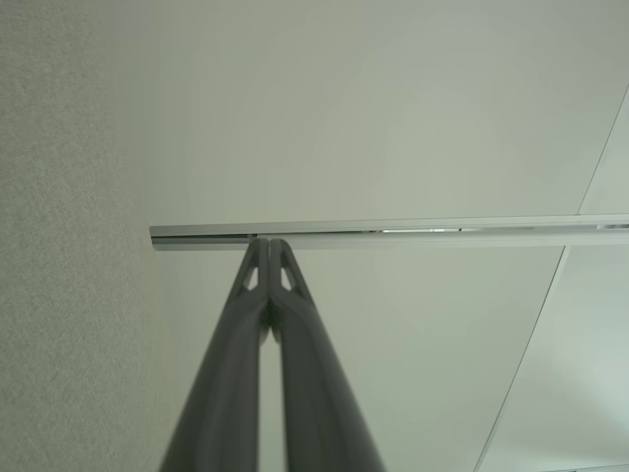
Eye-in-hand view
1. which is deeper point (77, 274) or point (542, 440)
Point (542, 440).
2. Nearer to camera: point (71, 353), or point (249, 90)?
Point (71, 353).
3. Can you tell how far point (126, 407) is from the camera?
11.8 in.
